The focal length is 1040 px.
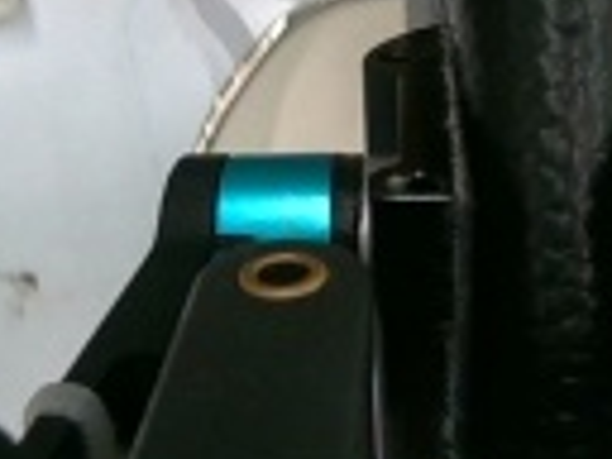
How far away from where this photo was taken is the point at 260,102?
0.746 ft

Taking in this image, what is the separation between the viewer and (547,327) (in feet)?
0.301

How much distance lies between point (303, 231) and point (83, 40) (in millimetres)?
255

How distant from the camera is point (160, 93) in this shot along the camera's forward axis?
1.063ft

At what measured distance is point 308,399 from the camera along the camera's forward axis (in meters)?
0.064

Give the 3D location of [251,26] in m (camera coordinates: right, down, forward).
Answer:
(-0.016, -0.065, 0.331)

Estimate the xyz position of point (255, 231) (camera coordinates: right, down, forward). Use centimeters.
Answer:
(-0.4, 0.0, 9.0)

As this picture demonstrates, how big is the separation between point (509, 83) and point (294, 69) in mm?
143

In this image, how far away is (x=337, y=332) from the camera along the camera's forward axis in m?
0.070

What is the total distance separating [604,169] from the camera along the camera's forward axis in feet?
0.296

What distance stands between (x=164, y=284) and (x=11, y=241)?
8.11 inches

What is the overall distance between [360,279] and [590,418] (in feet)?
0.099

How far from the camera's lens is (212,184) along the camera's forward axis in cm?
9.3

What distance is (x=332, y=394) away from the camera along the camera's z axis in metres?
0.064

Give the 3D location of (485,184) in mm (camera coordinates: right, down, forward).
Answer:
(16, -4, 92)

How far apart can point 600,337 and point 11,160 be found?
0.764 feet

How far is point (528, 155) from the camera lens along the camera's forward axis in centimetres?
9.1
